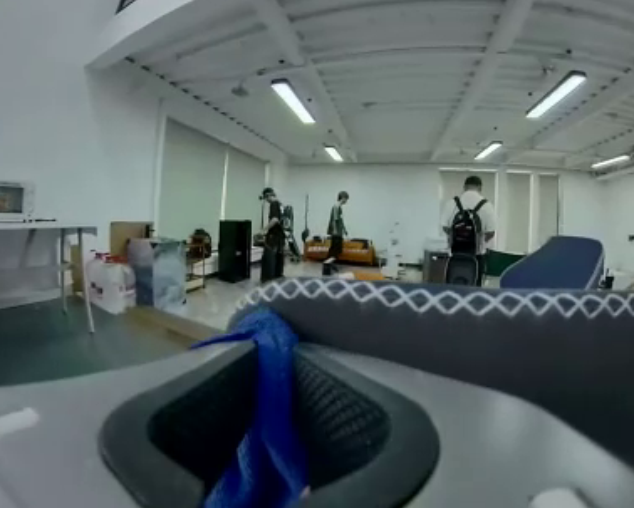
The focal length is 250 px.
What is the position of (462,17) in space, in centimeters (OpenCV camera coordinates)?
(132.4, -191.2, 150.1)

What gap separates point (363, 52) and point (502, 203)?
4.600 metres

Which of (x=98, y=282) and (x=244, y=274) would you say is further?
(x=244, y=274)

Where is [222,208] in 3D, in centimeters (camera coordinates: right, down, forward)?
(-176.6, -83.3, 447.5)

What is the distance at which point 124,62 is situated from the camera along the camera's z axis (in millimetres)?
1910

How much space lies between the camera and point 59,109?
1.467m

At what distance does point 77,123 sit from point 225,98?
2.105 meters

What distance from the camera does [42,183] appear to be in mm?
1517

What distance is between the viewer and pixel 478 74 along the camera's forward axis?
7.246 feet

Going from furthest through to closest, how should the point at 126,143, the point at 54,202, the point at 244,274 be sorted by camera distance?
the point at 244,274, the point at 126,143, the point at 54,202

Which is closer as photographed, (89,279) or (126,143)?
(89,279)

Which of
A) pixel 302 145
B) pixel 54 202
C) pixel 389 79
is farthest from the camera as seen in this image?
pixel 302 145

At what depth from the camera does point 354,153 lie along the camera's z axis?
17.273 ft

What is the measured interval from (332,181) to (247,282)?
2903 millimetres

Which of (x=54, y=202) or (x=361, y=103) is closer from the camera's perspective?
(x=54, y=202)

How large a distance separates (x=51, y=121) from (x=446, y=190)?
21.241ft

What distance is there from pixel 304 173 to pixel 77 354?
5.313 metres

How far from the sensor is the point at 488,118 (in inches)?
134.35

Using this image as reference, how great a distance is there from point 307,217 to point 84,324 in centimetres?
477.2

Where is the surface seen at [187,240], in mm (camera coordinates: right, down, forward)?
(-2060, -181, 3712)

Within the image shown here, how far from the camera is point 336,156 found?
5001mm

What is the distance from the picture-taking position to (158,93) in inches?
98.99

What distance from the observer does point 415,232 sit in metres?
5.292
